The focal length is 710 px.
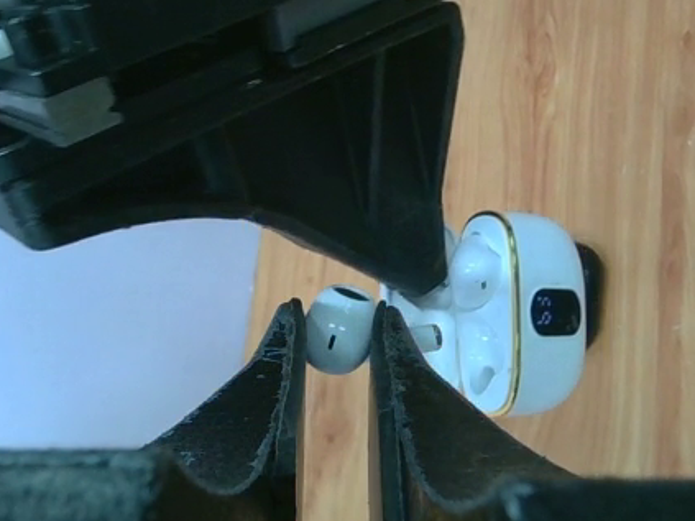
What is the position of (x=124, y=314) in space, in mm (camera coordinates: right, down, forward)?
(-203, 49, 648)

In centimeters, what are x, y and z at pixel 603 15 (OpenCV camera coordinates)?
(16.6, -15.9, 45.4)

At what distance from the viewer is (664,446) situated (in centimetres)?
37.8

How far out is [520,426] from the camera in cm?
45.1

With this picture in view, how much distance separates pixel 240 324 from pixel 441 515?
27.00 inches

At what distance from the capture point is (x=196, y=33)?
10.3 cm

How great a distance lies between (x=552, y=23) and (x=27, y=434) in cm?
52.4

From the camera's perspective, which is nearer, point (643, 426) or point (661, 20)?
point (643, 426)

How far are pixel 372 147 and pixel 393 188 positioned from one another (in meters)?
0.018

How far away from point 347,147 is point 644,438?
0.306 meters

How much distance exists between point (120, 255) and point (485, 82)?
35.7 cm

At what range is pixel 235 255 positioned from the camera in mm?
721

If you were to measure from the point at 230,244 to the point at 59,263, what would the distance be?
168 millimetres

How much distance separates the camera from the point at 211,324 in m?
0.700

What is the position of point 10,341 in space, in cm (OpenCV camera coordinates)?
(-27.9, 6.7, 59.0)

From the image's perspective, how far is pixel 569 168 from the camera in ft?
1.494

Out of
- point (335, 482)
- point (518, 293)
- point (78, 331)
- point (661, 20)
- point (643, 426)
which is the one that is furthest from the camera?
point (78, 331)

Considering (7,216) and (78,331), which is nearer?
(7,216)

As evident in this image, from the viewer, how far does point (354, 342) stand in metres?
0.160

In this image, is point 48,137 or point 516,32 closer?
point 48,137

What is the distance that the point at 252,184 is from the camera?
0.460 feet

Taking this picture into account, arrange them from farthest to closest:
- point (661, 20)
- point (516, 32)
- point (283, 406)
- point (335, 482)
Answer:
point (335, 482) → point (516, 32) → point (661, 20) → point (283, 406)

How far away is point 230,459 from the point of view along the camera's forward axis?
0.075 metres
